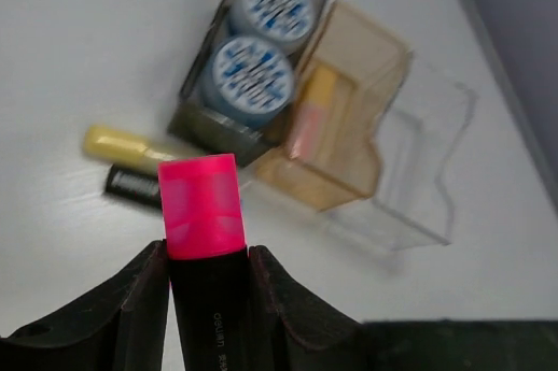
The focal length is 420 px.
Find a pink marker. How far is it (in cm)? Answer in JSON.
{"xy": [199, 212], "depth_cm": 13.5}
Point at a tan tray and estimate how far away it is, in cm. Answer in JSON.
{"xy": [385, 50], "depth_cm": 37.8}
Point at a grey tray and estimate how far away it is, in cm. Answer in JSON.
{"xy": [203, 130], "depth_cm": 31.6}
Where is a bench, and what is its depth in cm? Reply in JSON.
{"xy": [9, 71], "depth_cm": 31.0}
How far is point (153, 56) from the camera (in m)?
0.354
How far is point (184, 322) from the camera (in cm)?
8.1
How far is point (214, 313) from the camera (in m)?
0.132
